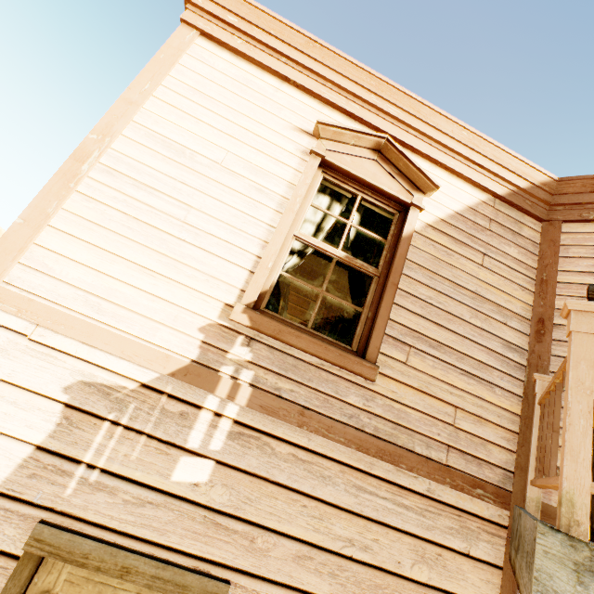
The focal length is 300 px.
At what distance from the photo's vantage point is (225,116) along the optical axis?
2801 millimetres

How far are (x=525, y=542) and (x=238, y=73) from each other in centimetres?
423

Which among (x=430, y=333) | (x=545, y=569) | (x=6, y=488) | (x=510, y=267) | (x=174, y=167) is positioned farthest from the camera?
(x=510, y=267)

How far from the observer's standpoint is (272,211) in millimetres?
2664

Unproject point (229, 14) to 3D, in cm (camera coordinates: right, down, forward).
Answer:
(-68, -284, 298)

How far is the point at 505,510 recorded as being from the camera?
2.47 metres

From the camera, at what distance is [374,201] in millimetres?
3061

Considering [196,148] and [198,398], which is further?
[196,148]

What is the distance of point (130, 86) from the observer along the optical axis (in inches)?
103

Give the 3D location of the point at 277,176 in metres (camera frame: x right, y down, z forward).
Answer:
(-0.18, -1.12, 2.77)

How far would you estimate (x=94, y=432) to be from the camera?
6.35 ft

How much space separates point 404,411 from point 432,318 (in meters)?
0.89

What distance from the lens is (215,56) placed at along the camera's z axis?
9.69ft

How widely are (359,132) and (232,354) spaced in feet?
8.07

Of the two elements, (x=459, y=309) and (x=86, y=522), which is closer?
(x=86, y=522)

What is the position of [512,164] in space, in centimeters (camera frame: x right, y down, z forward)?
(245, -150, 338)

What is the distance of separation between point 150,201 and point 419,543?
3.39 metres

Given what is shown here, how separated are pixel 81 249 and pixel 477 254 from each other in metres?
3.61

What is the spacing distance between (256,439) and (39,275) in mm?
1930

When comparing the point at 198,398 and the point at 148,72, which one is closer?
the point at 198,398

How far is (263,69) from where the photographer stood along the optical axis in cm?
305

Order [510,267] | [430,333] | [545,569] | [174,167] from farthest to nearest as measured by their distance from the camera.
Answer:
[510,267] → [430,333] → [174,167] → [545,569]

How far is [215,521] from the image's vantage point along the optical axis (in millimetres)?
1972
